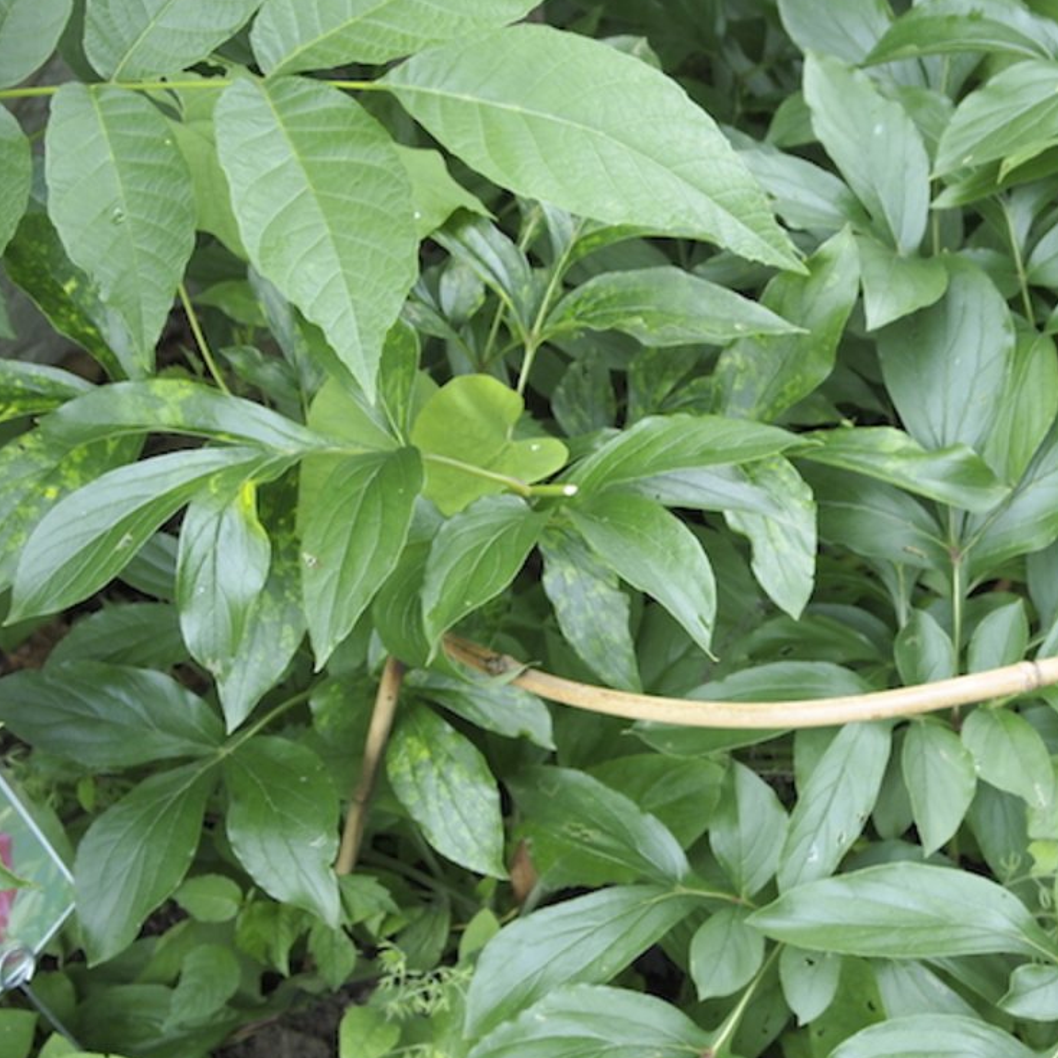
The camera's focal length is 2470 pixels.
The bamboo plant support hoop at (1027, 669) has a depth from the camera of 984 millimeters.
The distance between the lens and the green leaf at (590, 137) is 763 millimeters.
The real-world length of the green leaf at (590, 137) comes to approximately 135 millimeters.
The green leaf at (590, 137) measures 51 millimeters across.
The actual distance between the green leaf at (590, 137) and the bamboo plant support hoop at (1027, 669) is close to 313 millimeters.
